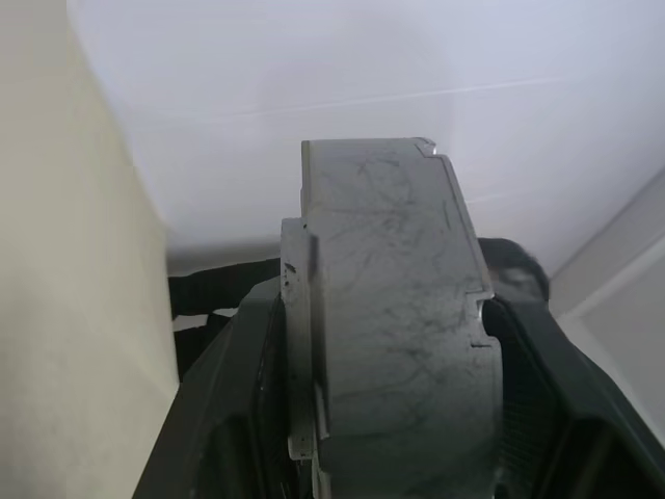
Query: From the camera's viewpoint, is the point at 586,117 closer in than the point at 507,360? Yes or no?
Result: no
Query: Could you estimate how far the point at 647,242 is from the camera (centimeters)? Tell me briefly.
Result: Approximately 106.6 centimetres.
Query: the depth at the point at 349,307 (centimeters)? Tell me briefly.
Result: That's 7.1 centimetres.
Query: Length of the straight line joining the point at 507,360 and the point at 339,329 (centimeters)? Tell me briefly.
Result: Approximately 2.9 centimetres.
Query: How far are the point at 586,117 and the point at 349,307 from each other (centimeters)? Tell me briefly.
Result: I'd say 94.1 centimetres.
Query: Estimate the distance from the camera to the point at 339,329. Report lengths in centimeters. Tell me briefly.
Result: Estimated at 6.9 centimetres.
